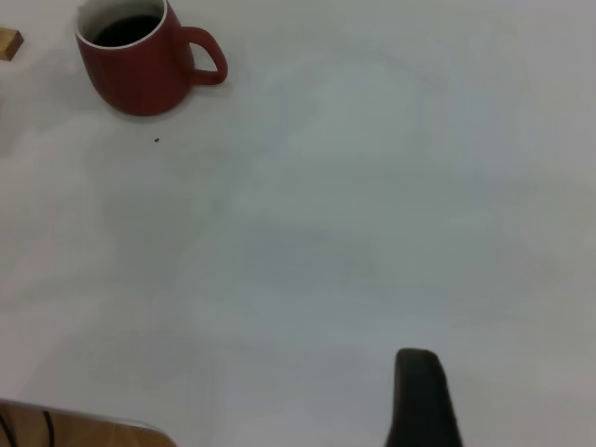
**Please tell me the depth of the red cup near (x=136, y=56) as seen from the camera. Report lengths in cm. Tell me briefly.**
The camera is 53.5 cm from the red cup near (x=136, y=56).

**From this vantage point, how far off is the spot at (x=15, y=368) in cm? Tell me briefly.**
I'd say 49.4 cm.

**Depth of the spot at (x=545, y=301) from the viewer in cm? Tell me briefly.**
About 50.0 cm from the camera.

**How far are the spot at (x=411, y=149) and the red cup near (x=136, y=56) from each other in cm? Tell me briefly.**
It's about 24.8 cm.

